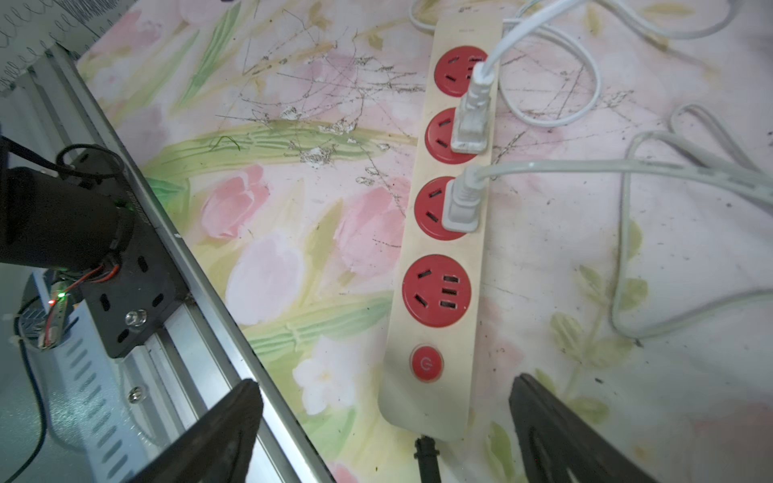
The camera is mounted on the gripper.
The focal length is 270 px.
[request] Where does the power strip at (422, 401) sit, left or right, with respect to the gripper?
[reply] right
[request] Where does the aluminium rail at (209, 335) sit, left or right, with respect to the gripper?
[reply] left
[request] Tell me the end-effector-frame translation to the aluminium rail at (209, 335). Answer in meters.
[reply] 0.132 meters left / 0.065 meters down / 0.087 meters forward
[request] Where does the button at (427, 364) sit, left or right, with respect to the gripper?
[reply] right
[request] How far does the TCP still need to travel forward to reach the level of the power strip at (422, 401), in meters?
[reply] roughly 0.025 meters
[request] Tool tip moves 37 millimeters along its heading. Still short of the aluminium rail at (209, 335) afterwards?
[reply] yes
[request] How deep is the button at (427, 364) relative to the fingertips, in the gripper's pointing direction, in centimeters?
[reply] roughly 3.5 centimeters
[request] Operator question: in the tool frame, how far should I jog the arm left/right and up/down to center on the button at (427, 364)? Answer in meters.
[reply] 0.022 meters right / 0.030 meters down
